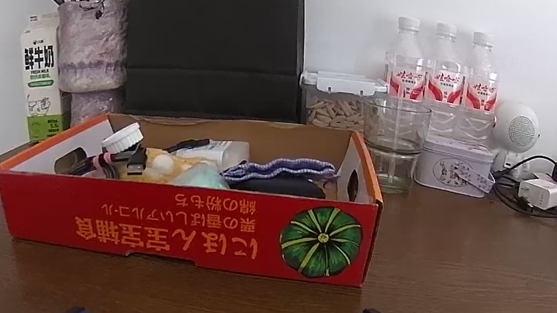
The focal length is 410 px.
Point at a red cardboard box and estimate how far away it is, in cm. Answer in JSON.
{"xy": [240, 231], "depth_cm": 29.2}
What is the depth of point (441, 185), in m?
0.48
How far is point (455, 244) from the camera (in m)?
0.36
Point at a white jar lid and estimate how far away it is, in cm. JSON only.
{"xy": [328, 82], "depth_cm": 49.0}
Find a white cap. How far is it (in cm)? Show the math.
Position in the image: (129, 136)
Opposite edges: (103, 150), (140, 130)
Apparent size = √((140 − 103)² + (150 − 130)²) = 42 px
True size ≈ 3.9 cm
Distance = focal length × true size ÷ apparent size = 410 × 3.9 ÷ 42 = 38.1 cm
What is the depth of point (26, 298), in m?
0.27
